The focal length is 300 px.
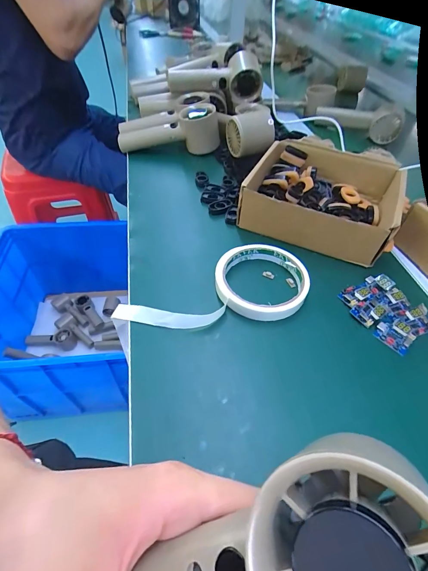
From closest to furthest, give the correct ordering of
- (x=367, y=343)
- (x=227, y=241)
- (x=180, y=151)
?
(x=367, y=343), (x=227, y=241), (x=180, y=151)

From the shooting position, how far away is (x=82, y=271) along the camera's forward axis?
1043mm

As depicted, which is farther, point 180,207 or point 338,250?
point 180,207

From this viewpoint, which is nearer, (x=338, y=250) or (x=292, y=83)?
(x=338, y=250)

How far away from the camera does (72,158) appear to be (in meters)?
0.808

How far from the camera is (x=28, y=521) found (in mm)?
119

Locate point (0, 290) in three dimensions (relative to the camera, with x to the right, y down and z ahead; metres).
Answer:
(-0.570, 0.012, 0.803)

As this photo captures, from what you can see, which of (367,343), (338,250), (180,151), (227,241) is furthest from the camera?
(180,151)

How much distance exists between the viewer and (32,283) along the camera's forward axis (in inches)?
39.63

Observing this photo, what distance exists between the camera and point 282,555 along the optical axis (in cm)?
9.4

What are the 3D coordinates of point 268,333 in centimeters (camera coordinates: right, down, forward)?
(5.0, 4.4, 27.8)

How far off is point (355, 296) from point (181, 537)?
9.79 inches

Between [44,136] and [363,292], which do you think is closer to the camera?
[363,292]

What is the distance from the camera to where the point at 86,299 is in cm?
101.8

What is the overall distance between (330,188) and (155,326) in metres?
0.299

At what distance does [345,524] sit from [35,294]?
44.65 inches

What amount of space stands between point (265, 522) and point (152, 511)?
4.9cm

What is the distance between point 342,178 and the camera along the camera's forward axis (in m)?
0.410

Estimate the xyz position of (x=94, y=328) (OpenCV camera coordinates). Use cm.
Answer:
(-39.3, 14.2, 98.5)

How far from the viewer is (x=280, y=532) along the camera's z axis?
9.6 cm

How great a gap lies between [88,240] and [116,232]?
3.79 inches

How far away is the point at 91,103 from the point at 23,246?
0.514 m

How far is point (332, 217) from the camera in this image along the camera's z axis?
0.303 metres
